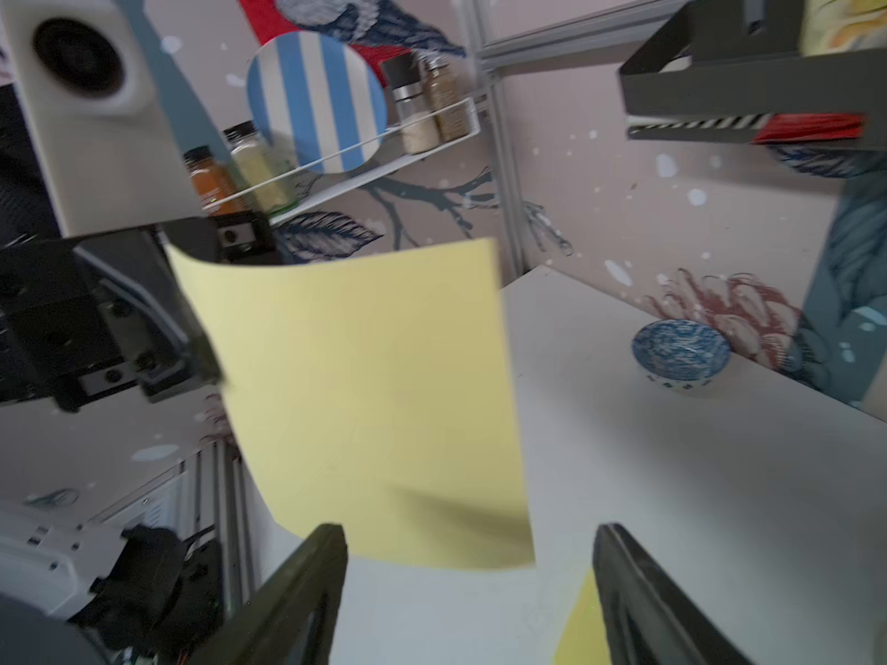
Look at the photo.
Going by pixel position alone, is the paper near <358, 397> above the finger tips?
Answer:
yes
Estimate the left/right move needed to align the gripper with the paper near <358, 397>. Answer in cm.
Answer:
left by 2.7 cm
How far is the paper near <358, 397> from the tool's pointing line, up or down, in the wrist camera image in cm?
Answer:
up by 3.3 cm
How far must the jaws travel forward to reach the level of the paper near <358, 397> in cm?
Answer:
~1.3 cm
